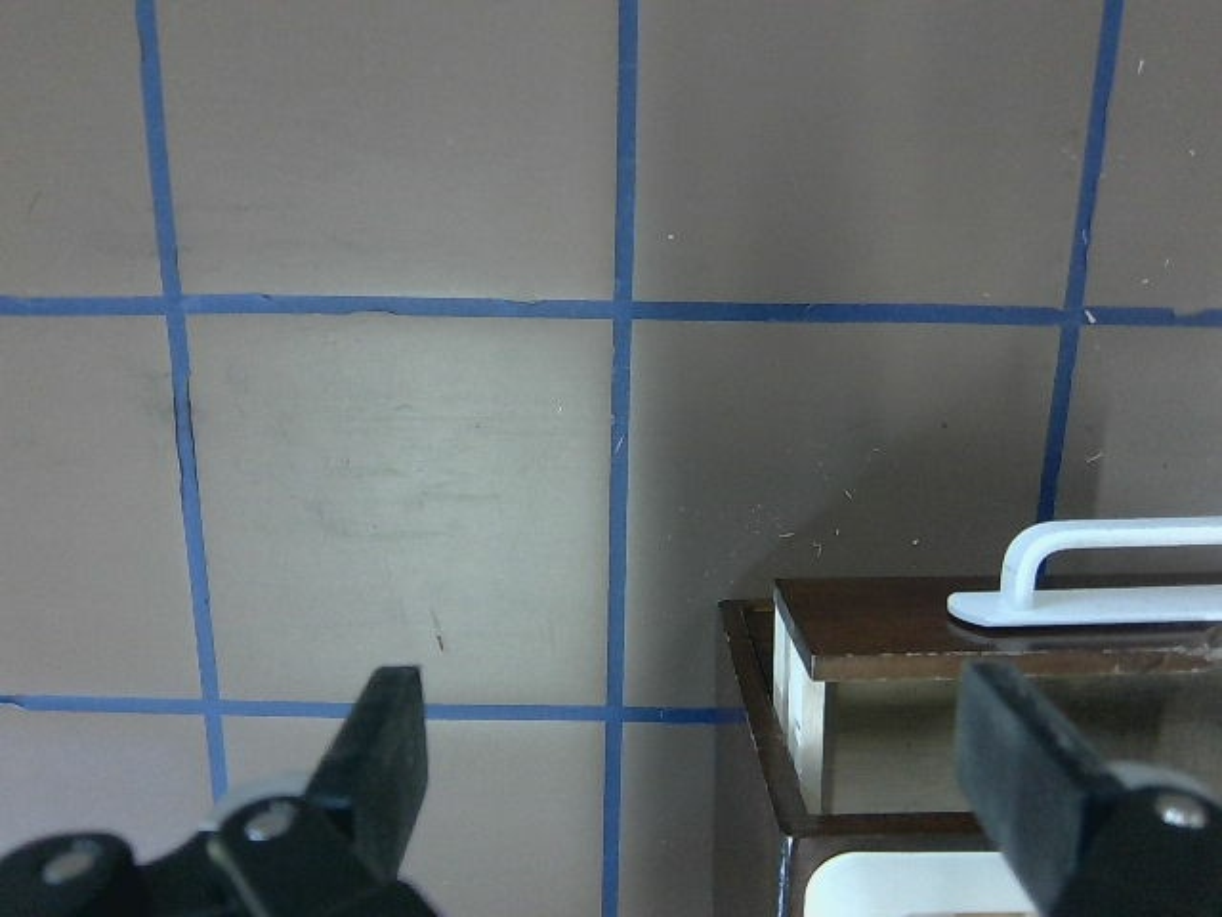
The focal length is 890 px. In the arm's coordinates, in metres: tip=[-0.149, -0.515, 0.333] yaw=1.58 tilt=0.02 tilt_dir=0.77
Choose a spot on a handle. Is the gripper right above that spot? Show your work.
Handle: pixel (1041, 539)
Spot straight below the gripper: (651, 391)
Gap right in the picture ≈ 0.142 m
Gap up in the picture ≈ -0.034 m
Picture right, in the arm's axes = (cos(yaw), sin(yaw)) = (cos(1.58), sin(1.58)) = (-0.009, 1.000)
Picture up, in the arm's axes = (-sin(yaw), cos(yaw)) = (-1.000, -0.009)
Move = gap right × picture right + gap up × picture up = 0.142 × (-0.009, 1.000) + (-0.034) × (-1.000, -0.009) = (0.033, 0.142) m
Target = tip + move = (-0.149, -0.515) + (0.033, 0.142) = (-0.116, -0.373) m
Length of the move = √(0.033² + 0.142²) = 0.146 m
Lined up (within 0.02 m)? 0.146 ≥ 0.02, so no
